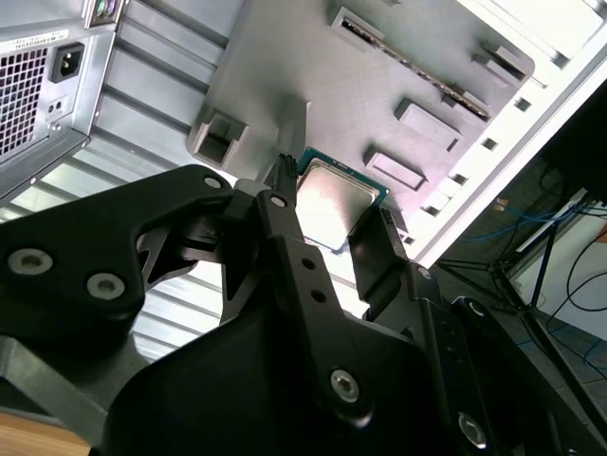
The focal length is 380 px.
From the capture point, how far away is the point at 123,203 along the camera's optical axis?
0.084 meters

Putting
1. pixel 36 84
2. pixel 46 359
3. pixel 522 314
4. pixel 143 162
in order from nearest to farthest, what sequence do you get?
pixel 46 359 < pixel 36 84 < pixel 143 162 < pixel 522 314

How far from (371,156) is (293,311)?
0.266 meters

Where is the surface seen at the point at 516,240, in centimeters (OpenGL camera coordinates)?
(80.3, -5.5, -139.8)

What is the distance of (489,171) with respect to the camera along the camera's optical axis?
1.137 feet

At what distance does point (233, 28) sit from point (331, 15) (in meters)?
0.074

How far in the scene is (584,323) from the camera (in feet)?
4.841

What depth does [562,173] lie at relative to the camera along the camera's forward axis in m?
1.110

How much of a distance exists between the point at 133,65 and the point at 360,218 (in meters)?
0.251

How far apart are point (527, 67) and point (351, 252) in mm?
226

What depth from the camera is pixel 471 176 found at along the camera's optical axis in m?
0.350

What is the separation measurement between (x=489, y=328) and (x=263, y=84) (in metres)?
0.255

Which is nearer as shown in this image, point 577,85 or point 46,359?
point 46,359

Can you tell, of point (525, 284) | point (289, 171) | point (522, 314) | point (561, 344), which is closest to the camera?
point (289, 171)

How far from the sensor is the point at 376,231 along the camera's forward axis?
14.5 centimetres

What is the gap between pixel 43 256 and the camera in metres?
0.064

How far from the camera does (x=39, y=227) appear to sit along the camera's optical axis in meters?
0.069

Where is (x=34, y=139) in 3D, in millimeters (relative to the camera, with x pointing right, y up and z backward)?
(-192, 62, -266)

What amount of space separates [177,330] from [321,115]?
317mm

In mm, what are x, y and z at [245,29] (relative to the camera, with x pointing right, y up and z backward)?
(-43, 147, -280)

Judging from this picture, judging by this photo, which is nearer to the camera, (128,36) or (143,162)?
(128,36)

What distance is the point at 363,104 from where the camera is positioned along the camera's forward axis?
308 millimetres

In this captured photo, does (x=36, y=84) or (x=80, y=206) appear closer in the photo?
(x=80, y=206)
